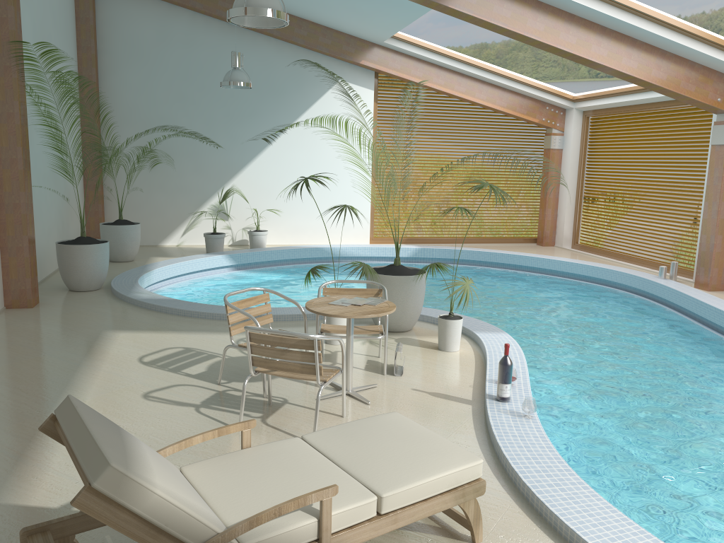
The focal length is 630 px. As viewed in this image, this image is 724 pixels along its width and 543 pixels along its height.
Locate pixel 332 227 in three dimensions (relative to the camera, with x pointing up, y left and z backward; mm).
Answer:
(948, 630, -13452)

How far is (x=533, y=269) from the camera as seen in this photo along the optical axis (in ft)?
40.3

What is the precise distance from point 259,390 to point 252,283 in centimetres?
570

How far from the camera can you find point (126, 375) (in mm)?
5243

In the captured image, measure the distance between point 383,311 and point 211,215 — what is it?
8.91 m

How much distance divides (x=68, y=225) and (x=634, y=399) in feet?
30.0

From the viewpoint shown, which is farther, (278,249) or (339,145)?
(339,145)

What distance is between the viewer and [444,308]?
9.08m

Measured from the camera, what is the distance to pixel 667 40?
830cm

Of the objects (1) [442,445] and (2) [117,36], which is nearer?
(1) [442,445]

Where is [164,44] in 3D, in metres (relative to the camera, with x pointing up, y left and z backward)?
(4.38, 3.80, -12.07)

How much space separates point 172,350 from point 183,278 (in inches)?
193

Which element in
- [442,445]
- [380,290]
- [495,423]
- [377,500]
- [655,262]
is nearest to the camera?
[377,500]

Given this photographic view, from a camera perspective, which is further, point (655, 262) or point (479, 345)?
point (655, 262)

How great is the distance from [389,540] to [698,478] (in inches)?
98.1

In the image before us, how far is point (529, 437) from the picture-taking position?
4.07 m

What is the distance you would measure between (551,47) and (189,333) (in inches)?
233

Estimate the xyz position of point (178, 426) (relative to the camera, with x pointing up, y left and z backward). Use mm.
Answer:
(-1057, 1250, -4271)

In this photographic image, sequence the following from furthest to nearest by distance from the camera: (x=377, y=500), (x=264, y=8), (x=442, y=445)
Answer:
(x=264, y=8)
(x=442, y=445)
(x=377, y=500)

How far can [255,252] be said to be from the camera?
11803 mm

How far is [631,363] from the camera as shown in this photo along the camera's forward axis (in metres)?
6.76

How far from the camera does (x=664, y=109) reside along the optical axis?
11544 mm

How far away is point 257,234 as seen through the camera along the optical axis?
12471 mm
